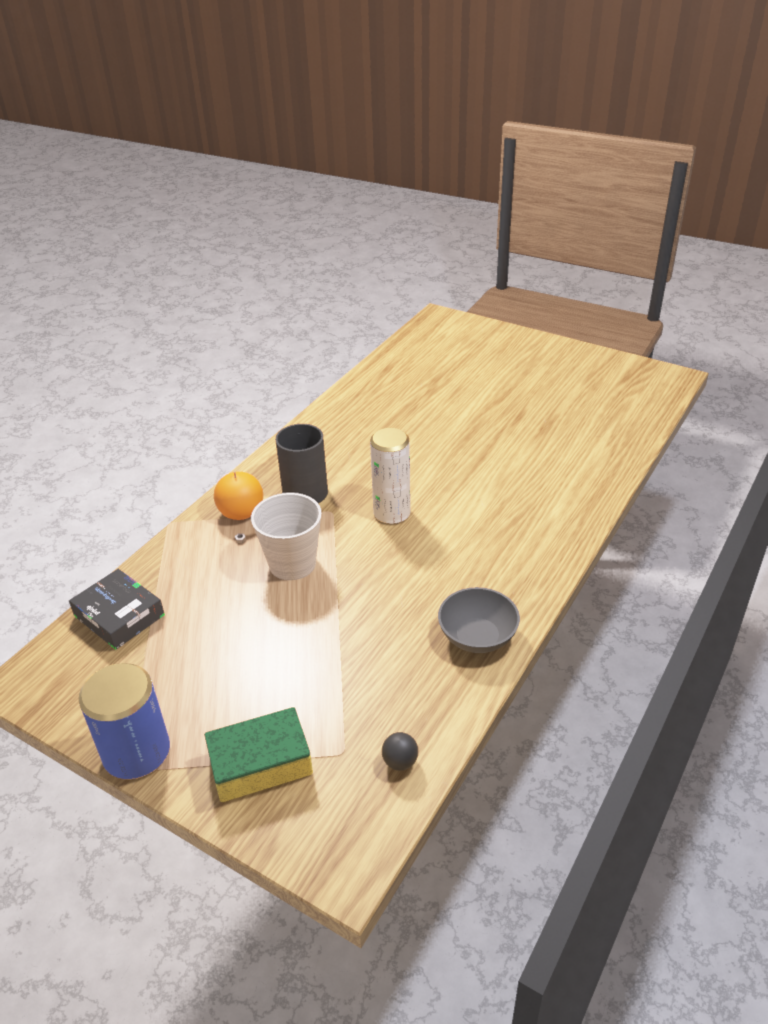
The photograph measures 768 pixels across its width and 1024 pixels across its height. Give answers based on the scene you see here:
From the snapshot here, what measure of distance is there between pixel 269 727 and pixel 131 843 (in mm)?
816

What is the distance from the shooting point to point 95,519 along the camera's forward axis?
7.573ft

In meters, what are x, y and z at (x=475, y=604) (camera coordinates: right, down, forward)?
(0.115, 0.116, 1.125)

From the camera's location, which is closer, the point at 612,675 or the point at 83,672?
the point at 83,672

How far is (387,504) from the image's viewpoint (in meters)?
1.243

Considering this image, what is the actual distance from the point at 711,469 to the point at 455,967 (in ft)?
4.874

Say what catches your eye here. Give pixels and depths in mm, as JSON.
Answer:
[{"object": "bowl", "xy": [478, 619], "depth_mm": 1121}, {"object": "mug", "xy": [302, 464], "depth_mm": 1255}]

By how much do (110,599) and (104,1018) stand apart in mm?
726

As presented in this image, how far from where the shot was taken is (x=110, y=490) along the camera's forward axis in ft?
7.871

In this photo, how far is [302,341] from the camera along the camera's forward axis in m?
2.983

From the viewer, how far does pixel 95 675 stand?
0.931m

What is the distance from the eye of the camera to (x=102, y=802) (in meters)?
1.677

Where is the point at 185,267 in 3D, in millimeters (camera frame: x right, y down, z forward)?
(-763, -939, 3448)

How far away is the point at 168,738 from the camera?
983mm

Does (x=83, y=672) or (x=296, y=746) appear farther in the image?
(x=83, y=672)

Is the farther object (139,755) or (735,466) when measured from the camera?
(735,466)

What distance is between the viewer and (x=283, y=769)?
936mm

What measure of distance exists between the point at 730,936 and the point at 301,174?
12.039 ft
